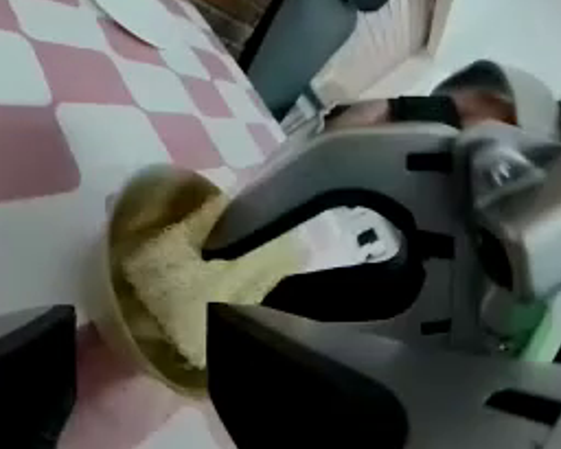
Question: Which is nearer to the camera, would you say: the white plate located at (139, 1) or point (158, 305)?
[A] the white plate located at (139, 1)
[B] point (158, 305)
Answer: [B]

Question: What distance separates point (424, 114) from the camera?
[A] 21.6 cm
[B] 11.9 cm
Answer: [B]

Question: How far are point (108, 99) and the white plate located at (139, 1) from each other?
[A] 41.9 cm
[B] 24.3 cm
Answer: [B]

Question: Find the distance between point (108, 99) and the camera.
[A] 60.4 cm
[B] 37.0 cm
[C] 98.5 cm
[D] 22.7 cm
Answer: [D]

